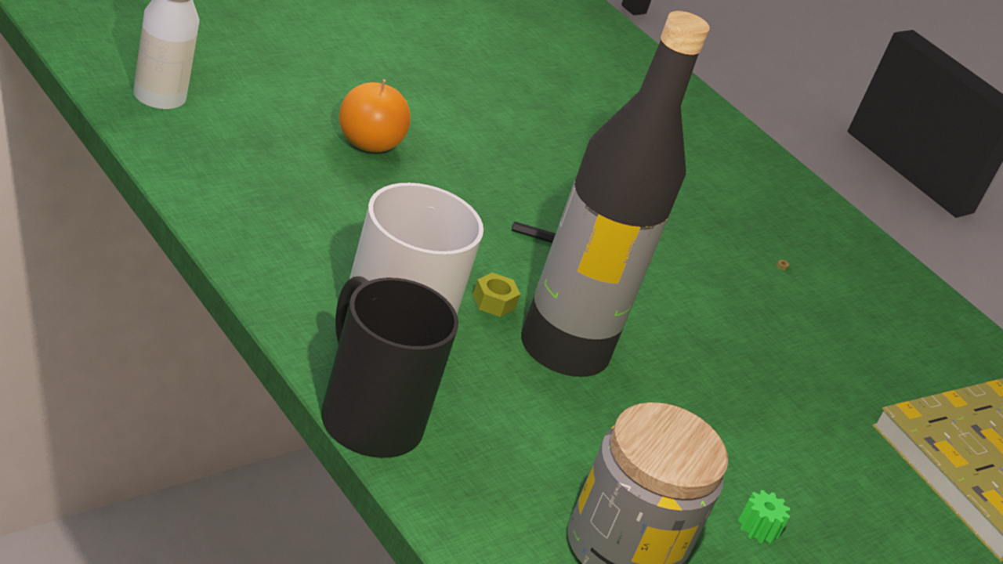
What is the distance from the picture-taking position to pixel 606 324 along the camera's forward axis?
1.172 meters

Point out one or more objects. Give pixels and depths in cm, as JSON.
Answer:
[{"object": "jar", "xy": [649, 488], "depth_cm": 97.6}, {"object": "bottle", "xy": [615, 215], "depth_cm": 110.8}]

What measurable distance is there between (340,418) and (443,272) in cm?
13.4

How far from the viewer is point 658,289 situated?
1.327 metres

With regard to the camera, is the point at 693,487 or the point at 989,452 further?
the point at 989,452

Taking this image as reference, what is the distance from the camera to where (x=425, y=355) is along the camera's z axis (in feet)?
3.336

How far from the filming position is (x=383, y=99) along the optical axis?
4.411 ft

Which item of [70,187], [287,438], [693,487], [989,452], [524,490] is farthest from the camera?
[287,438]

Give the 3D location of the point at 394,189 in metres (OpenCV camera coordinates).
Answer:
(-0.081, -0.071, 1.151)

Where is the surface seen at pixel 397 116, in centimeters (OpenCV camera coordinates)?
(-9.3, -14.8, 134.7)

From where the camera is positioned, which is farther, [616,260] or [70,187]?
[70,187]

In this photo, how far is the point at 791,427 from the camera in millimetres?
1222

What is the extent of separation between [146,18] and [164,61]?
4.0 cm

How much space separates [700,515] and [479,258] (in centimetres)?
37.6

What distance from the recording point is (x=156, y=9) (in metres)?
1.296

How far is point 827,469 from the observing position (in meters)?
1.192

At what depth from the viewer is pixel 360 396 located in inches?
40.88

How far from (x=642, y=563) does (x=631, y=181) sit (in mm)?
273
